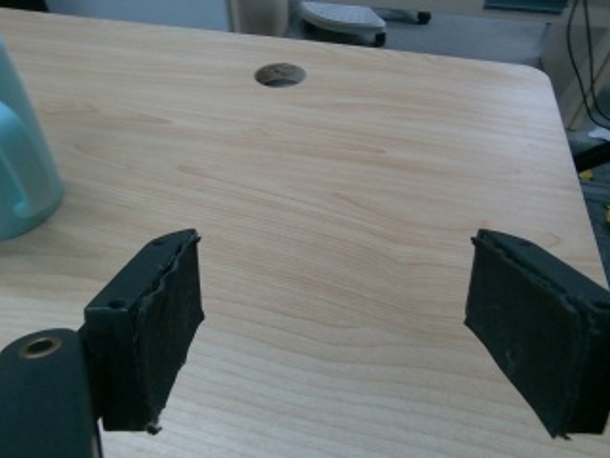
The spot at column 374, row 134 sits deeper in the scene than the spot at column 256, row 424, by 0.154 metres.
The spot at column 309, row 115 sits deeper in the scene than the spot at column 447, row 353, by 0.150 metres.
The spot at column 445, row 140 sits deeper in the scene than the spot at column 422, row 214, by 0.058 metres.
The distance between the lens and the spot at column 300, row 407 is 0.184 metres.
distance from the spot at column 300, row 407 to the spot at column 422, row 214 is roughly 0.145 metres
The distance separating the spot at column 256, row 424 and the spot at column 374, row 134 is roughly 0.235 metres.
The vector from the spot at column 445, row 140 to the spot at column 309, row 115 has a length of 0.112 metres.
